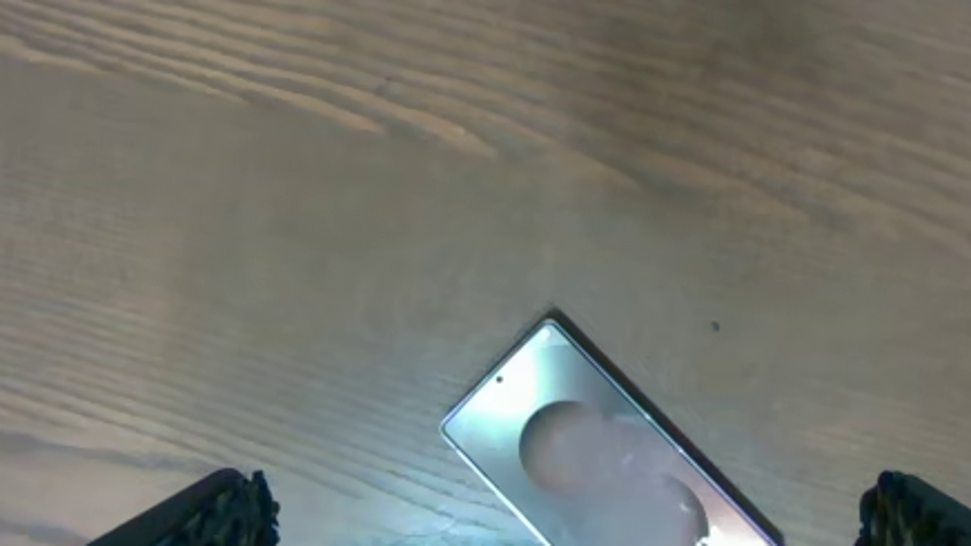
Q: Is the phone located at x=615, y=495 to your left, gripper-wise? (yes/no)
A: no
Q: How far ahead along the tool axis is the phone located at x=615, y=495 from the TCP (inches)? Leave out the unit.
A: 7.6
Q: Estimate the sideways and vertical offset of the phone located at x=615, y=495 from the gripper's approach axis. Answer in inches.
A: right 0.9, down 7.2
